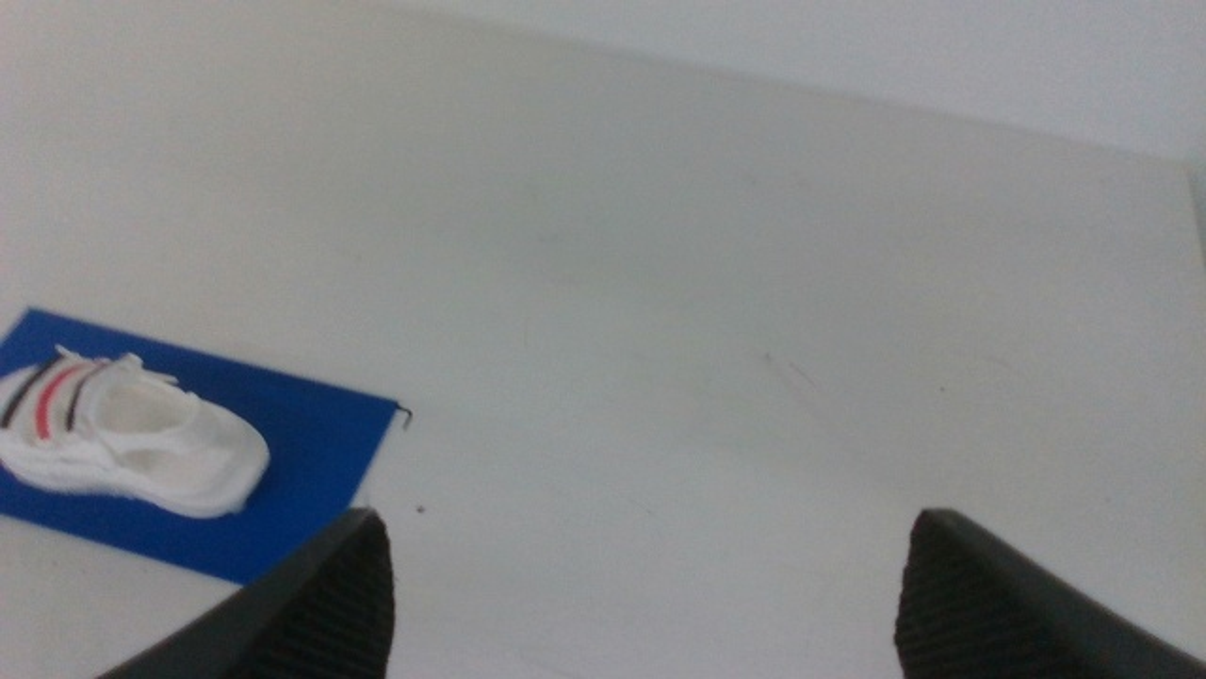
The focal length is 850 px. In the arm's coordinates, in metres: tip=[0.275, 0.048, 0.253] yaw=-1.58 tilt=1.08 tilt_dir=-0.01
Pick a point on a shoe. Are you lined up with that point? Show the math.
Shoe: at (106, 434)
Spot straight below the gripper: below the image
Offset right in the image ≈ -0.209 m
Offset up in the image ≈ 0.149 m
Image right, in the arm's axes = (cos(yaw), sin(yaw)) = (cos(-1.58), sin(-1.58)) = (-0.009, -1.000)
Image up, in the arm's axes = (-sin(yaw), cos(yaw)) = (1.000, -0.009)
Move = offset right * image right + offset up * image up = -0.209 * (-0.009, -1.000) + 0.149 * (1.000, -0.009) = (0.151, 0.208) m
New position = tip + move = (0.275, 0.048) + (0.151, 0.208) = (0.426, 0.256) m
Length of the move = sqrt(0.151^2 + 0.208^2) = 0.257 m
Lined up (within 0.02 m)? 0.257 >= 0.02, so no
